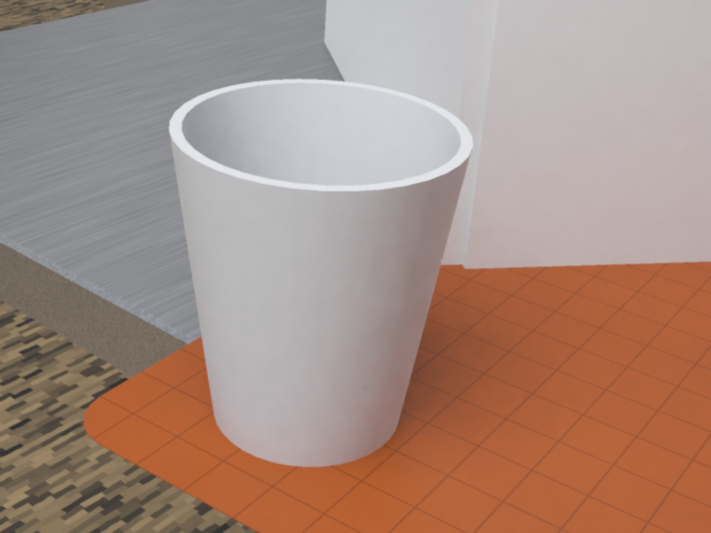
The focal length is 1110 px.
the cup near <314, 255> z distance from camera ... 258 mm
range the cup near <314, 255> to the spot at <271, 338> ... 28 mm
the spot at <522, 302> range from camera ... 385 mm
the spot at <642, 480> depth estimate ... 302 mm
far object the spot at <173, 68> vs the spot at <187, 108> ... the spot at <173, 68>
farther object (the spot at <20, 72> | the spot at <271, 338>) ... the spot at <20, 72>
